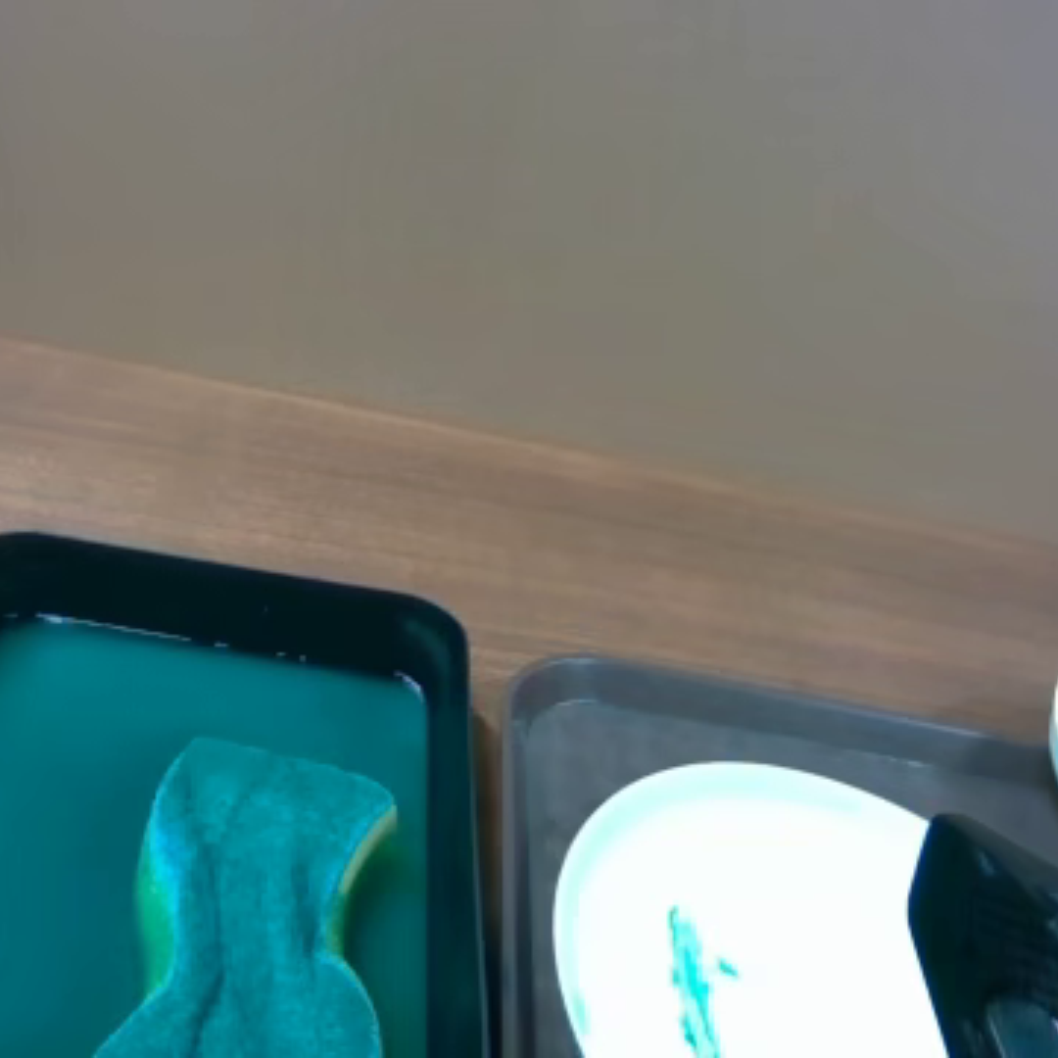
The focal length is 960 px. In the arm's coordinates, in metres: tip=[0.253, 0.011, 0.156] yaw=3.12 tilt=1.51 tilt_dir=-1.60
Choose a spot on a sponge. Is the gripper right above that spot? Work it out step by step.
Sponge: at (257, 912)
Going straight down, the gripper lands: below the image
Gap right in the image: about -0.020 m
Gap up in the image: about 0.097 m
Image right, in the arm's axes = (cos(yaw), sin(yaw)) = (cos(3.12), sin(3.12)) = (-1.000, 0.022)
Image up, in the arm's axes = (-sin(yaw), cos(yaw)) = (-0.022, -1.000)
Move = gap right * image right + gap up * image up = -0.020 * (-1.000, 0.022) + 0.097 * (-0.022, -1.000) = (0.018, -0.097) m
Target = tip + move = (0.253, 0.011) + (0.018, -0.097) = (0.271, -0.086) m
Distance to move = sqrt(0.018^2 + (-0.097)^2) = 0.099 m
Lined up (within 0.02 m)? 0.099 >= 0.02, so no
